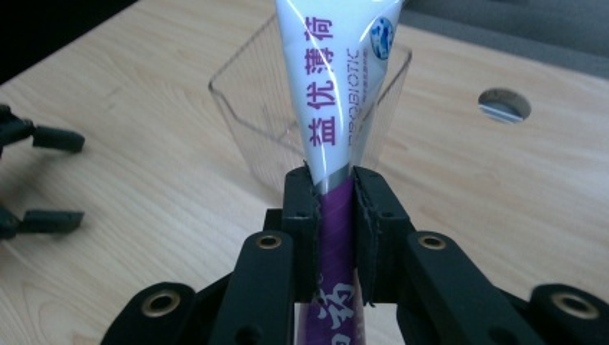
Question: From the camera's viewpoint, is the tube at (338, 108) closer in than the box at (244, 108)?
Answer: yes

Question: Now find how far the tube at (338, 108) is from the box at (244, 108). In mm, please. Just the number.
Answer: 173

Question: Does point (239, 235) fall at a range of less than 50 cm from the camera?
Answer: yes

